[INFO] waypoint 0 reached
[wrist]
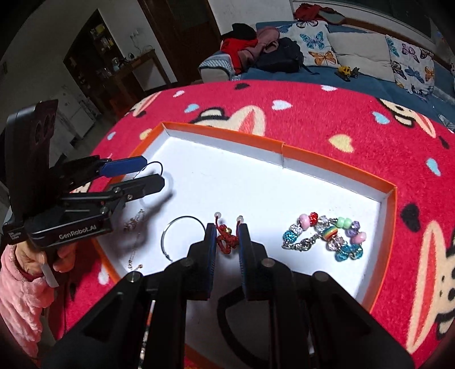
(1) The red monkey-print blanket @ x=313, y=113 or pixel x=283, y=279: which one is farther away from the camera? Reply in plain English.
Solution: For the red monkey-print blanket @ x=313, y=113 versus pixel x=283, y=279, the deeper object is the red monkey-print blanket @ x=313, y=113.
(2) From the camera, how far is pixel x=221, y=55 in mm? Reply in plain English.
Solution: Measured from the camera, pixel x=221, y=55 is 972 millimetres away.
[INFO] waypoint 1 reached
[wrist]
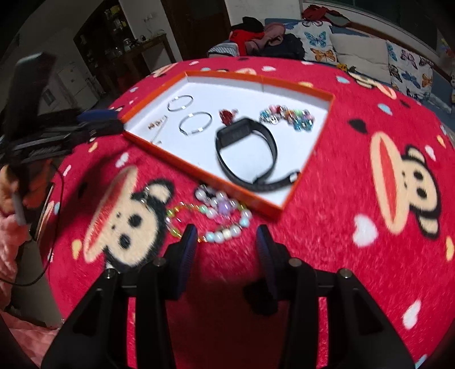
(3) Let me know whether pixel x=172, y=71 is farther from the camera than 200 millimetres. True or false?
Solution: true
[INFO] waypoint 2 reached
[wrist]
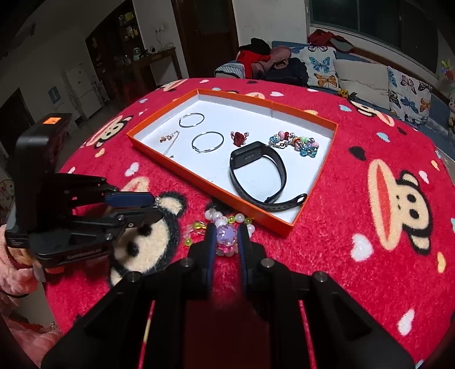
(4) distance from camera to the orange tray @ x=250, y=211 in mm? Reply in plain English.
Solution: Along the camera's viewing axis, the orange tray @ x=250, y=211 is 157 millimetres out.
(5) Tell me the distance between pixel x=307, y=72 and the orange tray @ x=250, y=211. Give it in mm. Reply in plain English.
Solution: The 3D distance between pixel x=307, y=72 and the orange tray @ x=250, y=211 comes to 1453 millimetres.
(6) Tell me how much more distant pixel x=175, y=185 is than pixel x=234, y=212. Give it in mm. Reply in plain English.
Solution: The depth gap between pixel x=234, y=212 and the farther pixel x=175, y=185 is 32 millimetres.
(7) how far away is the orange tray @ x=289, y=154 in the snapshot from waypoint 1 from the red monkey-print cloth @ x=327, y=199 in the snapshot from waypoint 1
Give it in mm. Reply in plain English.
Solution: The red monkey-print cloth @ x=327, y=199 in the snapshot from waypoint 1 and the orange tray @ x=289, y=154 in the snapshot from waypoint 1 are 63 millimetres apart.
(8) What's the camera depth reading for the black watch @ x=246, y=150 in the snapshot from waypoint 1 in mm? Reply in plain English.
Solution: The camera sees the black watch @ x=246, y=150 in the snapshot from waypoint 1 at a depth of 192 millimetres.
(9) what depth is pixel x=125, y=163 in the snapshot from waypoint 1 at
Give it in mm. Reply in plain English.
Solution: The camera's distance to pixel x=125, y=163 in the snapshot from waypoint 1 comes out to 230 millimetres.
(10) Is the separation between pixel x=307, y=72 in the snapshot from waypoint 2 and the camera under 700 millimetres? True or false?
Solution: false
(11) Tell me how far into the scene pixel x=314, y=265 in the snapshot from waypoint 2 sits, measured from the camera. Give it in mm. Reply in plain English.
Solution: Along the camera's viewing axis, pixel x=314, y=265 in the snapshot from waypoint 2 is 134 millimetres out.
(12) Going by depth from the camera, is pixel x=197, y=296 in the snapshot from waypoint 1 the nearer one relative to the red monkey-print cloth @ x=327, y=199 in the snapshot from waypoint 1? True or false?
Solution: true
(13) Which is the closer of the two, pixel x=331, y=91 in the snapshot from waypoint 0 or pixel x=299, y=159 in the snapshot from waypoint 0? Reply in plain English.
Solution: Of pixel x=331, y=91 in the snapshot from waypoint 0 and pixel x=299, y=159 in the snapshot from waypoint 0, the lower depth value goes to pixel x=299, y=159 in the snapshot from waypoint 0.
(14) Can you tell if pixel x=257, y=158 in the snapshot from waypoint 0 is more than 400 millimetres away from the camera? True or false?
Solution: false
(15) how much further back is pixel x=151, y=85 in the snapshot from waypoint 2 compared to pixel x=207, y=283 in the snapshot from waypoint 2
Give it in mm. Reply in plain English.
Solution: Along the viewing axis, pixel x=151, y=85 in the snapshot from waypoint 2 lies beyond pixel x=207, y=283 in the snapshot from waypoint 2 by 2456 millimetres.
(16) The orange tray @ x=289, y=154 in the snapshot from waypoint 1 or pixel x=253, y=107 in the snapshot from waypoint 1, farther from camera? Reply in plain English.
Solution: Of the orange tray @ x=289, y=154 in the snapshot from waypoint 1 and pixel x=253, y=107 in the snapshot from waypoint 1, the more remote from the camera is pixel x=253, y=107 in the snapshot from waypoint 1.
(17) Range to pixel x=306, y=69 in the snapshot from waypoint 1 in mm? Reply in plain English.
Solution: The z-distance from the camera to pixel x=306, y=69 in the snapshot from waypoint 1 is 294 millimetres.
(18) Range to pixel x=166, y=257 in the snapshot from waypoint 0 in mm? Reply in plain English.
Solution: Pixel x=166, y=257 in the snapshot from waypoint 0 sits 151 millimetres from the camera.
